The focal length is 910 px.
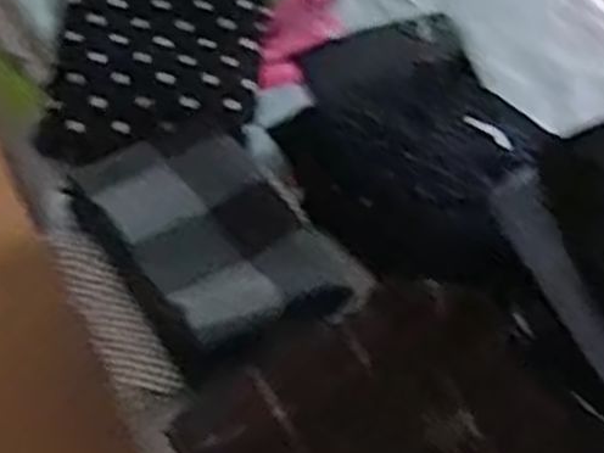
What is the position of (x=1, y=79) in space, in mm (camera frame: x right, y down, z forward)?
(-280, -134, 923)

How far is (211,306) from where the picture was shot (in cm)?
71.1

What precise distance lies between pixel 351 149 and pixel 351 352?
17.8 cm

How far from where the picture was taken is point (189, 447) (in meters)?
0.673

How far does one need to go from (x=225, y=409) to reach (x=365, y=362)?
111mm

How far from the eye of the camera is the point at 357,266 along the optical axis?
727 mm

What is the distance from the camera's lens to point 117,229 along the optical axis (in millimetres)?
758

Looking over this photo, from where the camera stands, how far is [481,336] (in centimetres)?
66.6

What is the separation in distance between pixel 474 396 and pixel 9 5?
1.882 ft

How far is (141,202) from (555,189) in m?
0.348

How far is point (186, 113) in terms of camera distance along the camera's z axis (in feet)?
2.854

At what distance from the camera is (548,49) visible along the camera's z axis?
0.952 meters

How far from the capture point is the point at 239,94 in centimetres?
88.5

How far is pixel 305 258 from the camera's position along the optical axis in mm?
736

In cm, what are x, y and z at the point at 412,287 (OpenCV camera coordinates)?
(8.8, 4.9, 70.9)

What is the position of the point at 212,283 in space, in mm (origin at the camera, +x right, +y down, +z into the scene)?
(-68, 46, 724)

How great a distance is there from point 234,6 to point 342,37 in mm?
112
